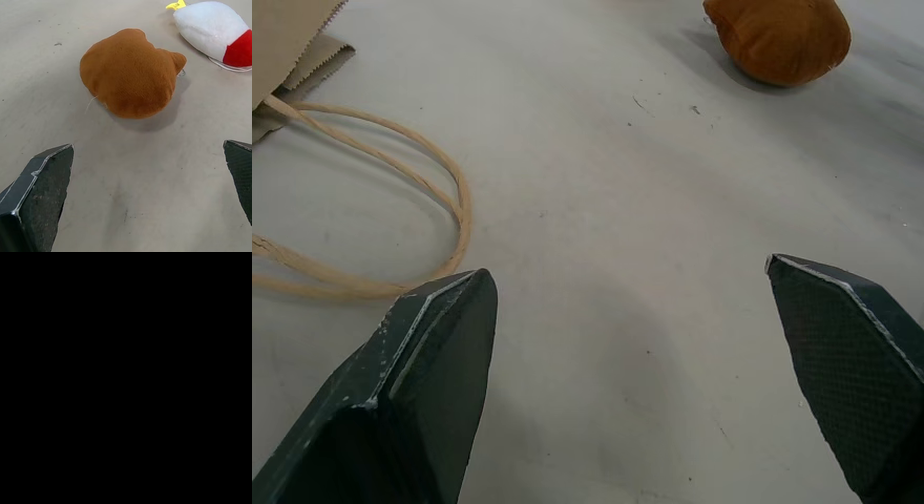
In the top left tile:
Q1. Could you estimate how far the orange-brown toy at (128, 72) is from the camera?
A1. 0.16 m

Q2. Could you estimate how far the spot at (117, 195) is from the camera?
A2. 0.15 m

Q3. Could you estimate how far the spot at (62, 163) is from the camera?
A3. 0.09 m

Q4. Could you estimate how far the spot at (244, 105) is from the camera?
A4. 0.20 m

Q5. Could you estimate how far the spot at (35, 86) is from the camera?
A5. 0.20 m

